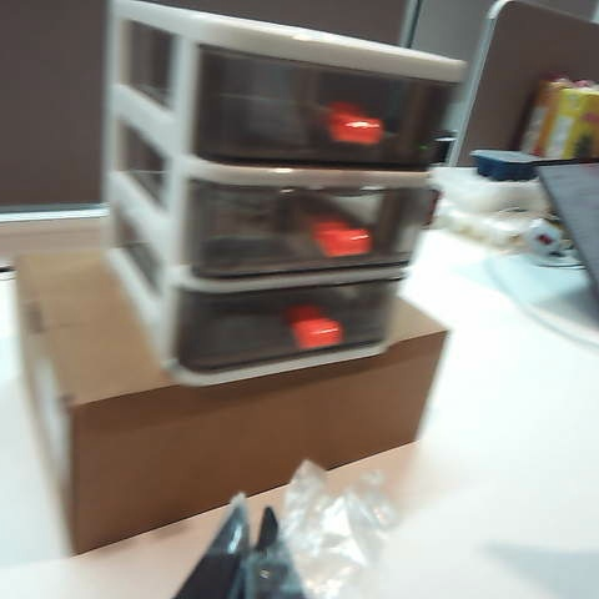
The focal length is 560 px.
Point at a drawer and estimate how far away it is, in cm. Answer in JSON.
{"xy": [265, 109], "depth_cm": 23.5}
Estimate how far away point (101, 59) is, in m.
0.619
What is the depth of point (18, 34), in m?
0.566
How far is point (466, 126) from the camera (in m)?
0.979
